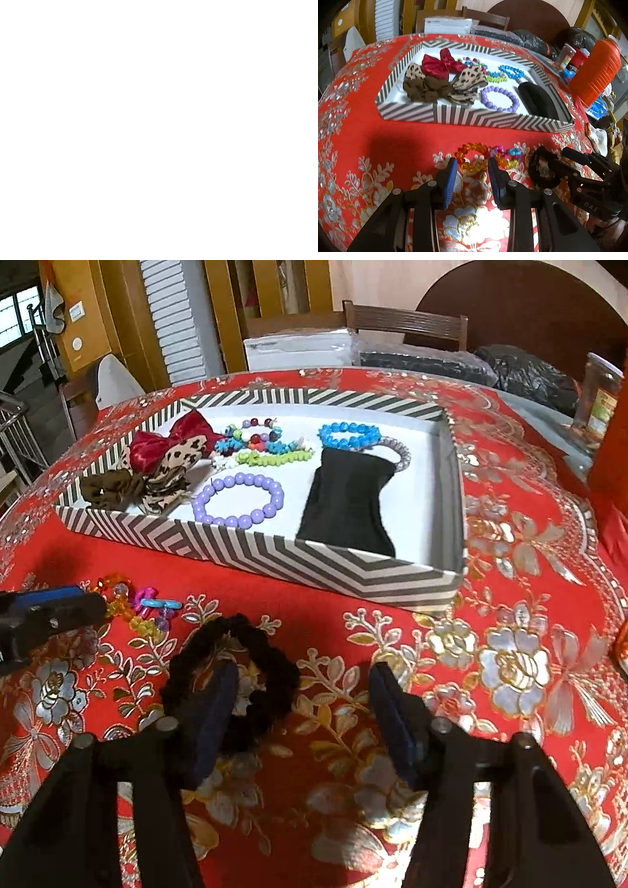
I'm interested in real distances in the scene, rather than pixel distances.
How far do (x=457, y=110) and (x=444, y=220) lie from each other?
119 millimetres

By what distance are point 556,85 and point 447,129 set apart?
41.8 cm

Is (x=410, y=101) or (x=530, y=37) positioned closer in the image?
(x=410, y=101)

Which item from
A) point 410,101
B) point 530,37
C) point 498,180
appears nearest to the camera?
point 498,180

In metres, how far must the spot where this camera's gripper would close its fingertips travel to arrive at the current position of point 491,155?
0.03

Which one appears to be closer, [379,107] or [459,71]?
[379,107]

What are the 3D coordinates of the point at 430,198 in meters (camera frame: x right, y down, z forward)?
(-0.027, 0.043, 0.063)

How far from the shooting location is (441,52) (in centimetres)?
19.4

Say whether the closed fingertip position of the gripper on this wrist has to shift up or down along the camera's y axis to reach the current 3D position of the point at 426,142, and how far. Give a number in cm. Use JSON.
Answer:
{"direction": "up", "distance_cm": 2.0}

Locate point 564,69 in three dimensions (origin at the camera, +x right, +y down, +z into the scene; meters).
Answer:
(0.487, -0.324, 0.434)

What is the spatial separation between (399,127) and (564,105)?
307 millimetres

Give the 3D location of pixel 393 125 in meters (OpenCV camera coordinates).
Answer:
(-0.108, -0.007, 0.135)

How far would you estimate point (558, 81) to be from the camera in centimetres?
35.0

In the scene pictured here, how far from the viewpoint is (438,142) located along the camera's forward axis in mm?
139

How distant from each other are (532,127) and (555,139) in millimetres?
67

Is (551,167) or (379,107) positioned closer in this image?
(379,107)

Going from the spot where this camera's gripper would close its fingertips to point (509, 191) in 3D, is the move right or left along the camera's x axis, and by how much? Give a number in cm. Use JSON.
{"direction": "right", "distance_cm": 2.5}

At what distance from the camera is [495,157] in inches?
5.47

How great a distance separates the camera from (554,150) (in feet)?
0.57

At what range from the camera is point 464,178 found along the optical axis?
123 millimetres

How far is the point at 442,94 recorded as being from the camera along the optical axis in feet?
0.48

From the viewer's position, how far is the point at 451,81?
0.17 metres

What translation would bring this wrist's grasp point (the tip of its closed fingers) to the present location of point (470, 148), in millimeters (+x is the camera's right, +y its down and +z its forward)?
(-3, -13, 13)

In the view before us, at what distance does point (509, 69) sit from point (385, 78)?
30.2cm

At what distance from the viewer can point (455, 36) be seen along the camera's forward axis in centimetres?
38.1

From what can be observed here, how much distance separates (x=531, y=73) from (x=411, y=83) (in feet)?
1.08

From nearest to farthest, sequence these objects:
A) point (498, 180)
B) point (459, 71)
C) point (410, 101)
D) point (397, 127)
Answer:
point (498, 180) < point (397, 127) < point (410, 101) < point (459, 71)
